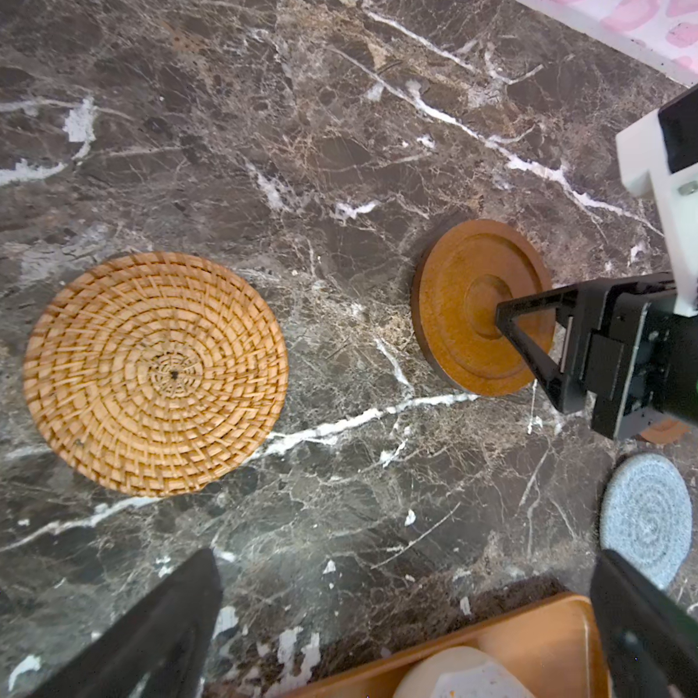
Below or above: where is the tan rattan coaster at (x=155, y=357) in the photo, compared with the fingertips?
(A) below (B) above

(B)

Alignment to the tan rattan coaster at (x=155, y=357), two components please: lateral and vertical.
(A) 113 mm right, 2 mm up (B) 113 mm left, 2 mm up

(B)

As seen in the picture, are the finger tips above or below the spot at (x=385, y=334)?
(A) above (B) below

(B)

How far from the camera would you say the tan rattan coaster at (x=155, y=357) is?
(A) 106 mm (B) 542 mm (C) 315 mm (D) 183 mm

(D)

